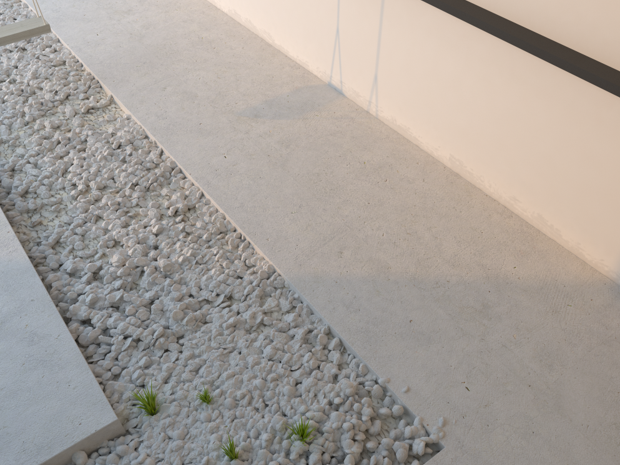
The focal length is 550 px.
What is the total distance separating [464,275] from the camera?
7.56 ft

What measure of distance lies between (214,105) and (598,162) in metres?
2.03

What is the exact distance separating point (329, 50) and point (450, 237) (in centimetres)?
140

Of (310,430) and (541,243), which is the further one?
(541,243)

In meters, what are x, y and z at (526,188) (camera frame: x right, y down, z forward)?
(0.96, -0.19, 2.47)

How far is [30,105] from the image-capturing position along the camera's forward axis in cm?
331

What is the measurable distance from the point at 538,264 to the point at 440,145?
800 mm

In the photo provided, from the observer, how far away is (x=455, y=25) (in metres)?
2.44

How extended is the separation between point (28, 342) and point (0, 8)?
3240mm

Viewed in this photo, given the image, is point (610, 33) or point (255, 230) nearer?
point (610, 33)

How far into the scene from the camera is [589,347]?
2.05 m

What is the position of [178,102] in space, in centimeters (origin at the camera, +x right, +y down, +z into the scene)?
(-76, -74, 327)

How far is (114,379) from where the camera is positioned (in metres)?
2.02

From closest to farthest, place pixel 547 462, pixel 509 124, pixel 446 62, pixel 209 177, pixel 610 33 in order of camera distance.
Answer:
pixel 547 462
pixel 610 33
pixel 509 124
pixel 446 62
pixel 209 177

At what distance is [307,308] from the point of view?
87.0 inches

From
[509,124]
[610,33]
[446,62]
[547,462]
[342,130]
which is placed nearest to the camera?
[547,462]

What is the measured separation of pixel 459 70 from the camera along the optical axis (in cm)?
252

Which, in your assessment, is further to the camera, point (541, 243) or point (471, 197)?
point (471, 197)

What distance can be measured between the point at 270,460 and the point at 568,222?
158 cm

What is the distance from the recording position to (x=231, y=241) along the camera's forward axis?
247 centimetres

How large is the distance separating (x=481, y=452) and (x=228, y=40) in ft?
10.1

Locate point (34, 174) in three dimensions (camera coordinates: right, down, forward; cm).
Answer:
(-141, -29, 285)

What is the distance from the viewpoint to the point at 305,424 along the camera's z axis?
1.82m
